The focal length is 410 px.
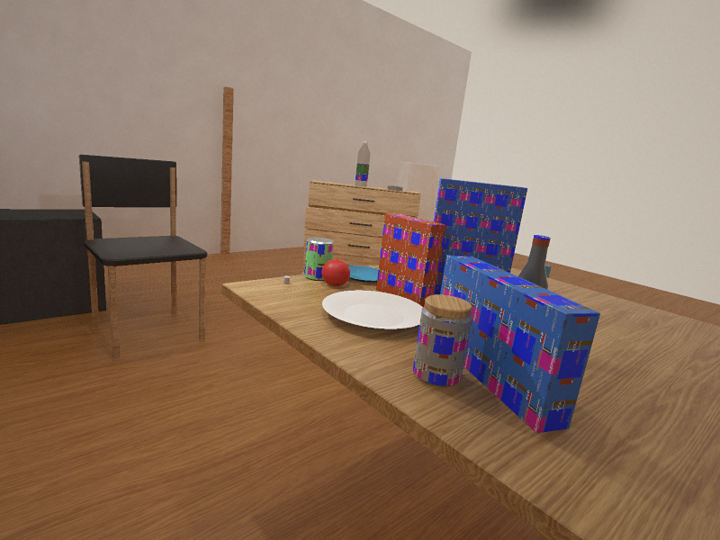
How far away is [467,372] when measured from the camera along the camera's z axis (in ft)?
2.343

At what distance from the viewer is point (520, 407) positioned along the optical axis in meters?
0.593

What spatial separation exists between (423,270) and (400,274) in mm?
77

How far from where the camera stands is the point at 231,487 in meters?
1.200

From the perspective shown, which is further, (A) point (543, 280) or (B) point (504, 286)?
(A) point (543, 280)

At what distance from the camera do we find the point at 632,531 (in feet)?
1.373

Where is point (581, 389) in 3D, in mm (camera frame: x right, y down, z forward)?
(377, 202, 698)

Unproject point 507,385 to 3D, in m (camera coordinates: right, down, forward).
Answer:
(0.222, 0.175, 0.621)

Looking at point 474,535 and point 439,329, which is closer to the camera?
point 439,329

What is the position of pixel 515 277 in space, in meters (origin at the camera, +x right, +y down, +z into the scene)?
(0.255, 0.013, 0.674)

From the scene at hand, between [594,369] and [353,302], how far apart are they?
1.684 feet

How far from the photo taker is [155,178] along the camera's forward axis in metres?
2.076

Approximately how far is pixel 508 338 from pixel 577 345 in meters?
0.101

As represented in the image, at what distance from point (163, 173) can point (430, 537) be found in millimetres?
1968

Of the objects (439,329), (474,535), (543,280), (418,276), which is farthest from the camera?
(474,535)

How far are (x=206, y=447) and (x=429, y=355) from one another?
1.033 m

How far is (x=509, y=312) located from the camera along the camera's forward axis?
618mm

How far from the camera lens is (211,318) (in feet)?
7.711

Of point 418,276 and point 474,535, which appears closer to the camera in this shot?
point 418,276

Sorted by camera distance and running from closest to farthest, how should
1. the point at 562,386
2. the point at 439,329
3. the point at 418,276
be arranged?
the point at 562,386
the point at 439,329
the point at 418,276

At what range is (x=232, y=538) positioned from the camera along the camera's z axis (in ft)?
3.423

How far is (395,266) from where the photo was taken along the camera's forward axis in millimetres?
1053

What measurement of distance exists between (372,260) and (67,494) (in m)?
2.102
